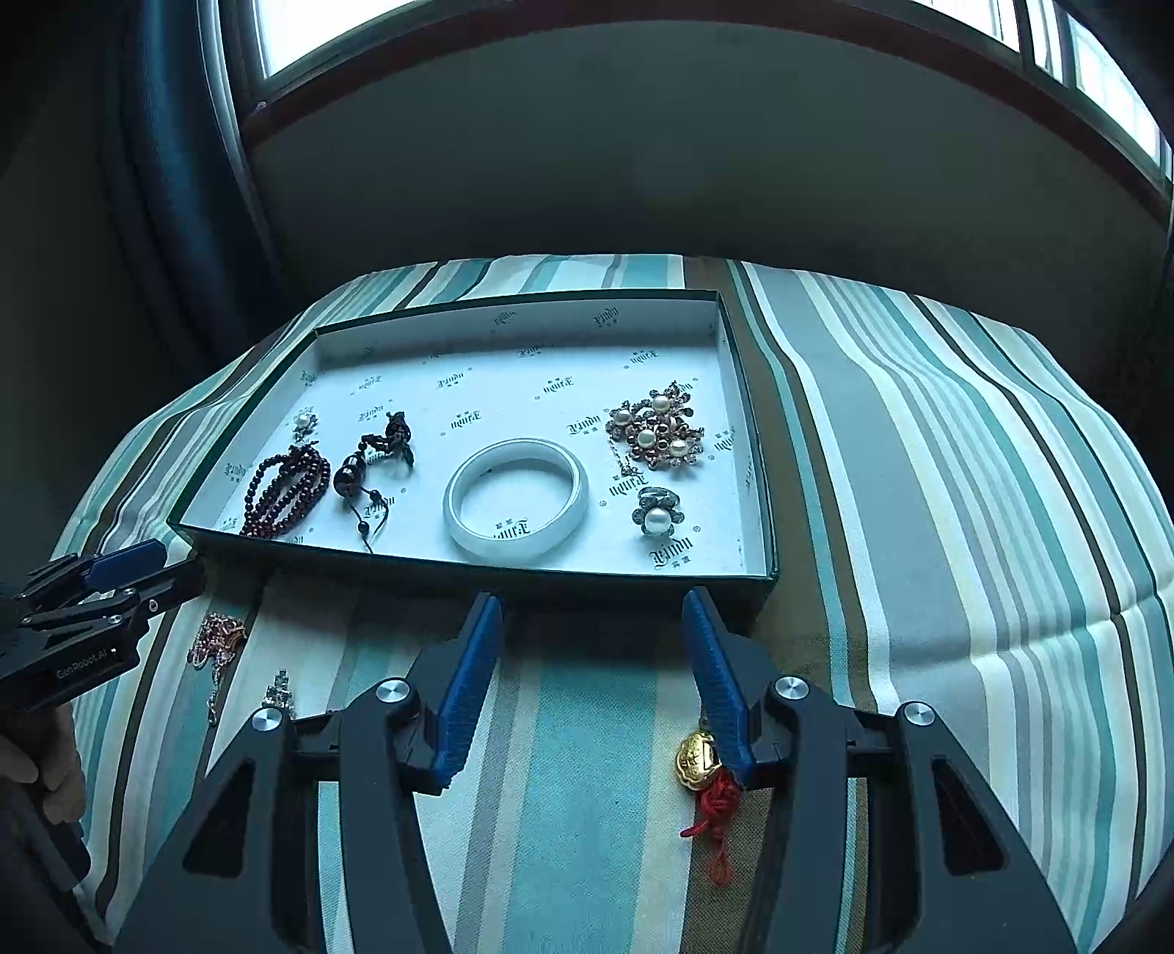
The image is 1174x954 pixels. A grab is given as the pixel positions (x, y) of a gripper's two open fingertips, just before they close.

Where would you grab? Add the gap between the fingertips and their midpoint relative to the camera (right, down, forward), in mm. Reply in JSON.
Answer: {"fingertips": [[368, 427], [393, 483]], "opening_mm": 64, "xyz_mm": [-126, -24, 245]}

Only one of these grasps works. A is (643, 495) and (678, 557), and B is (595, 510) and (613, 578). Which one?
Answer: A

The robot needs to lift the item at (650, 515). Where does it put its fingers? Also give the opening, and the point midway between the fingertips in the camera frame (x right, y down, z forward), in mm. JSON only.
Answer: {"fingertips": [[625, 506], [693, 542]], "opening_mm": 35, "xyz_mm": [29, 13, 194]}

